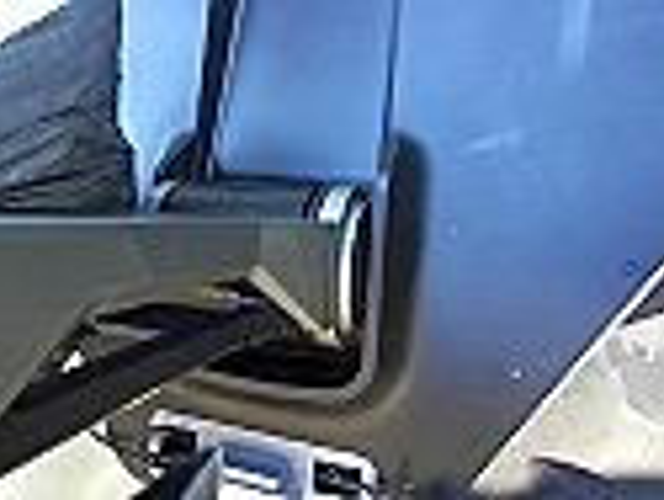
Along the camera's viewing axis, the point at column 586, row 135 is 36 cm out.
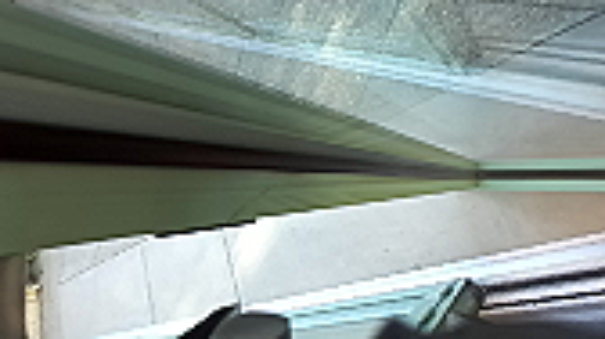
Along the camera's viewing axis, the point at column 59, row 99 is 11 cm out.
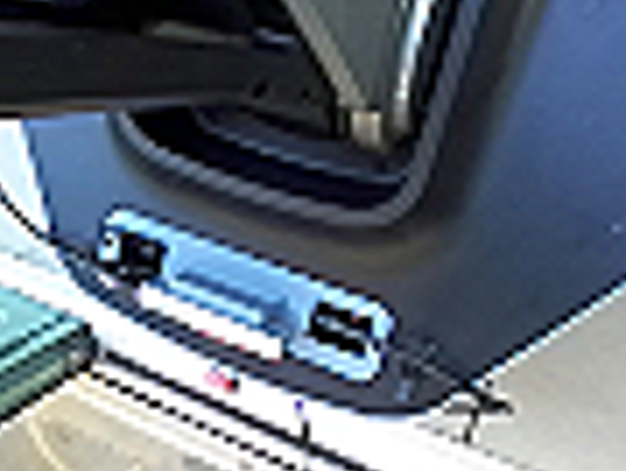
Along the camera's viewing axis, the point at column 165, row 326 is 50 cm out.
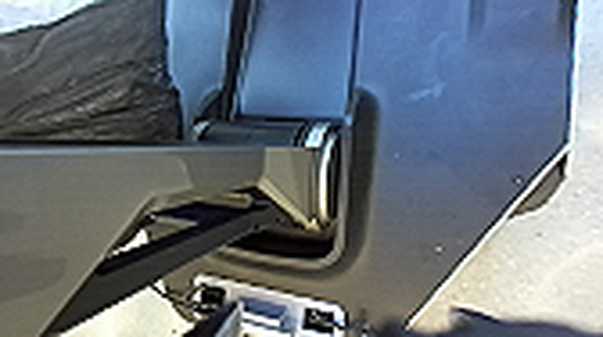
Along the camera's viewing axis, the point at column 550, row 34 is 33 cm out.
